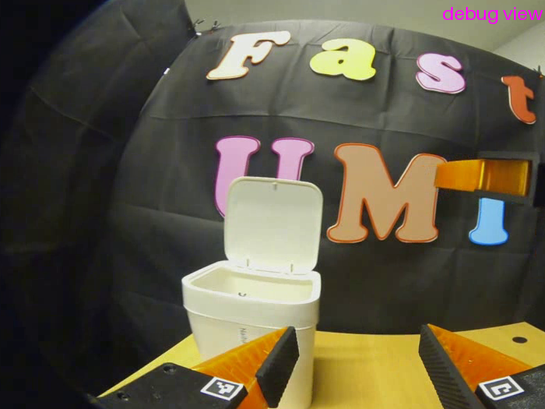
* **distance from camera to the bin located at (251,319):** 0.27 m
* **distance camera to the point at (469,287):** 0.52 m
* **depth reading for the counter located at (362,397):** 0.31 m
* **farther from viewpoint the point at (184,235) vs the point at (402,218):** The point at (184,235)
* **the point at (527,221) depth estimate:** 0.45 m
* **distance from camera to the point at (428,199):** 0.57 m
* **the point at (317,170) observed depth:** 0.65 m
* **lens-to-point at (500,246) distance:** 0.49 m
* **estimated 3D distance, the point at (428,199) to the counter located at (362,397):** 0.59 m
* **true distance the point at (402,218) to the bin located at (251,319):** 0.52 m
